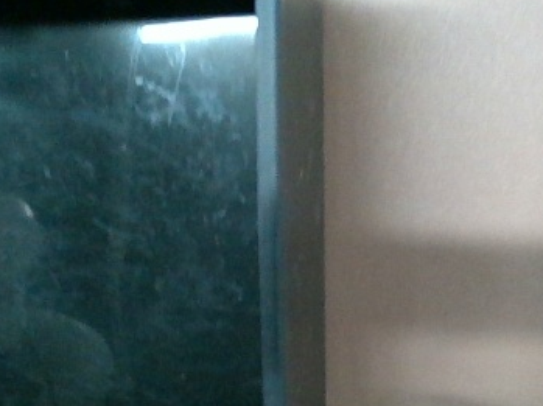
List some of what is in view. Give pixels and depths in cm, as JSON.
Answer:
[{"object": "box wall", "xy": [288, 260], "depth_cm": 11.7}]

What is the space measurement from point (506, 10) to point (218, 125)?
101 millimetres

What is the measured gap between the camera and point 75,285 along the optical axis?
229 millimetres

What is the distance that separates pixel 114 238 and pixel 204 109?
0.188 feet

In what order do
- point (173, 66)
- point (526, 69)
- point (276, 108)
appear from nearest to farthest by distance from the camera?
1. point (276, 108)
2. point (526, 69)
3. point (173, 66)

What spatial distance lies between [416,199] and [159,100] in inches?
3.69

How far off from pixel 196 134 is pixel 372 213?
6.6cm

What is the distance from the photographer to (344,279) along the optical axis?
20.8cm

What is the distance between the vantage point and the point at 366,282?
20.6 cm

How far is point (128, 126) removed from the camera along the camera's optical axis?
0.714ft

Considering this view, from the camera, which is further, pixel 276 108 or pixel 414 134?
pixel 414 134

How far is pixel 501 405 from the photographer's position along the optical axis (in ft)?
0.652

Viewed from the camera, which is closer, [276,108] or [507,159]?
[276,108]

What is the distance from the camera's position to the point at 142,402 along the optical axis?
0.743 ft

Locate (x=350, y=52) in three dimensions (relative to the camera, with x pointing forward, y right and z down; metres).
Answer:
(0.201, 0.027, -0.050)

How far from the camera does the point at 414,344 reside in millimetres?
204

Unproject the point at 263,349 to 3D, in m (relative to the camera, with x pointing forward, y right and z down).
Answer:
(0.110, -0.001, 0.027)

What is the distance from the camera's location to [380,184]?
0.202 metres
